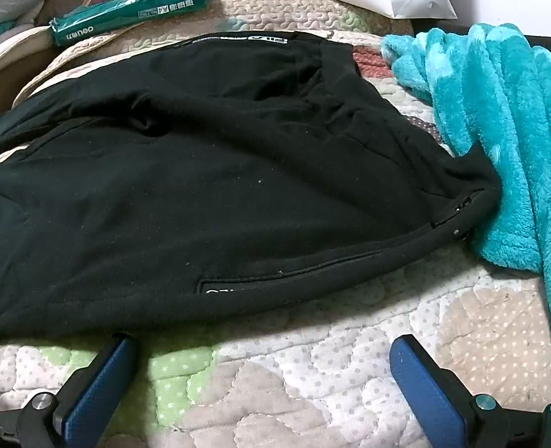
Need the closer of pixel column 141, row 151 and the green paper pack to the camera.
pixel column 141, row 151

